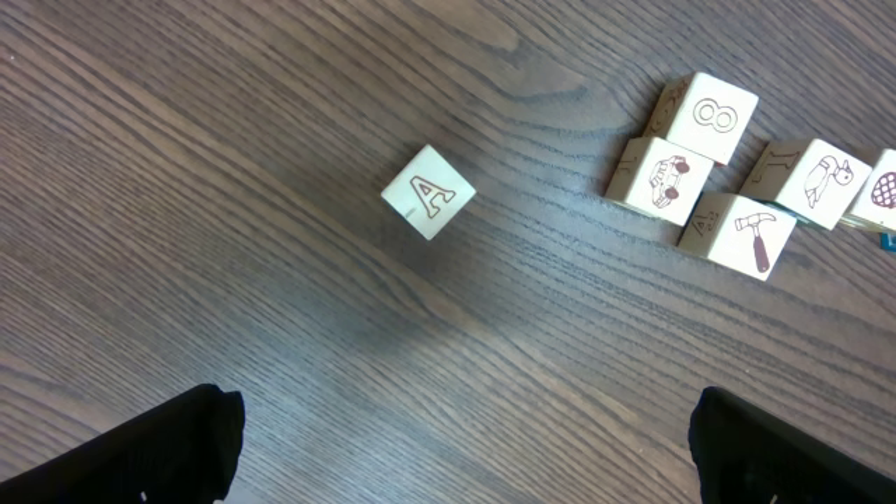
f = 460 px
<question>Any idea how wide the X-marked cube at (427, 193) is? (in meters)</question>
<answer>0.029 m</answer>
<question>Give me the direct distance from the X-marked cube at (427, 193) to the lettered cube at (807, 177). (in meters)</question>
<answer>0.163 m</answer>
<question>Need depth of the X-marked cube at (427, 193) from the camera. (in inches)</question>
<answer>7.6 in</answer>
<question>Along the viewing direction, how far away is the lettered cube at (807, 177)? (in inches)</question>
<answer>7.6 in</answer>
